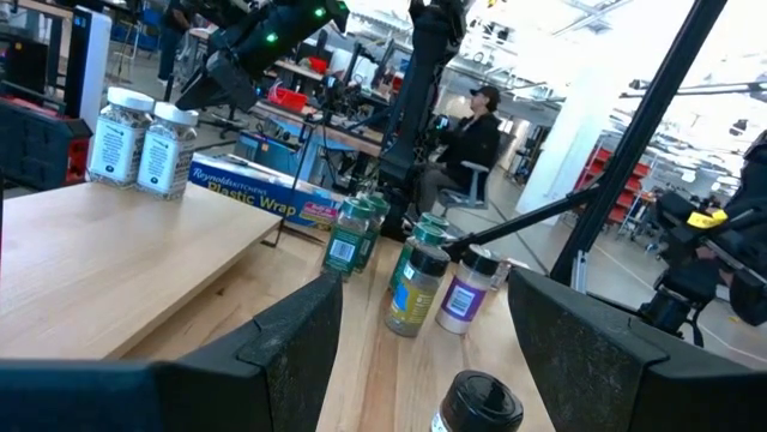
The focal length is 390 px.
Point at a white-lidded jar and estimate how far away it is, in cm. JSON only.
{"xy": [124, 121], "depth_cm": 42.3}
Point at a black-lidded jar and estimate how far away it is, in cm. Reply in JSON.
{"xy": [481, 408], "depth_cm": 22.0}
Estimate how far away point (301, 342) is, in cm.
7.2
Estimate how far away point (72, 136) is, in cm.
190.3
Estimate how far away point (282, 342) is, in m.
0.065
